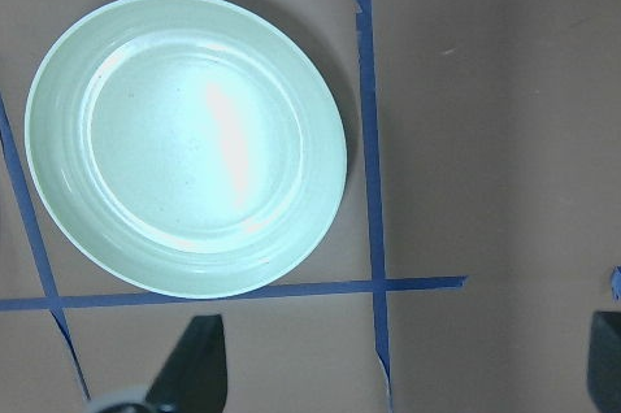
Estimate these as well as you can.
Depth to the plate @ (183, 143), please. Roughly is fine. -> Around 0.39m.
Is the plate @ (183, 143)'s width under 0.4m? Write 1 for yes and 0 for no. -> 1
